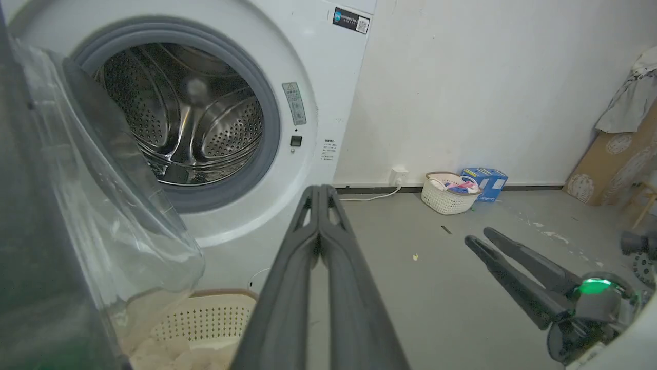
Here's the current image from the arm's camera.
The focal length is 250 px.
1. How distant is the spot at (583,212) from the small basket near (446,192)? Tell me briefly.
Somewhere around 116.1 cm.
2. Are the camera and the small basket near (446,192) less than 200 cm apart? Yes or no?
Yes
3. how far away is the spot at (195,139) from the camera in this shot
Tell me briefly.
Approximately 78.4 cm.
